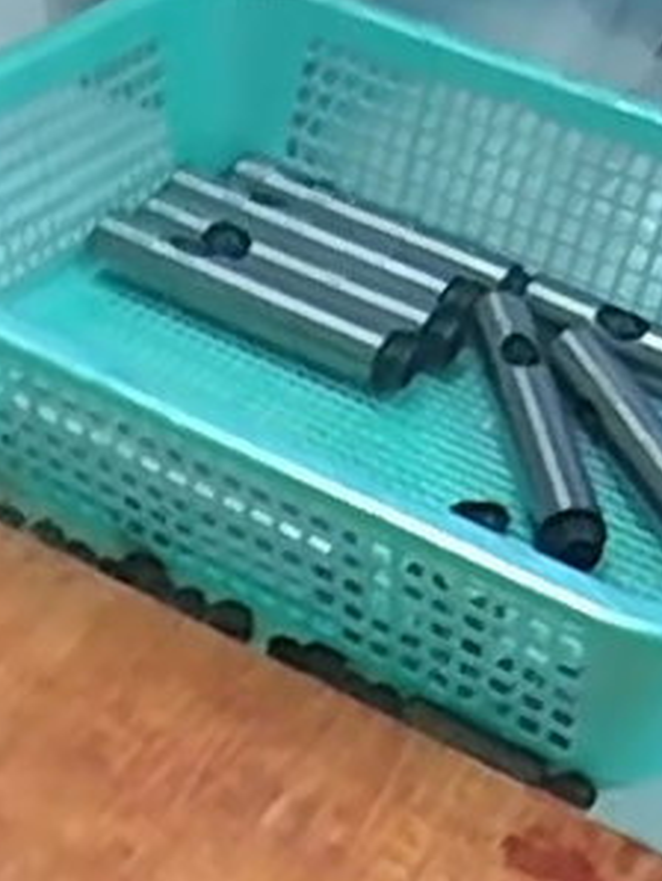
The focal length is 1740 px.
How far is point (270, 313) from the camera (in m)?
0.71
